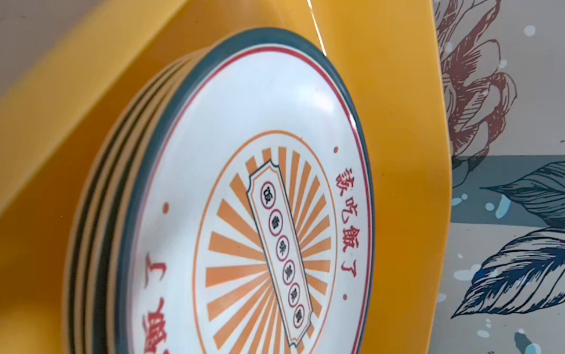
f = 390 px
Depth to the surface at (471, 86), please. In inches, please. 19.4in
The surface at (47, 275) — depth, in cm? 11.5cm
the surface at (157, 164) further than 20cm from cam nope
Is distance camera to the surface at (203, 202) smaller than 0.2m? yep
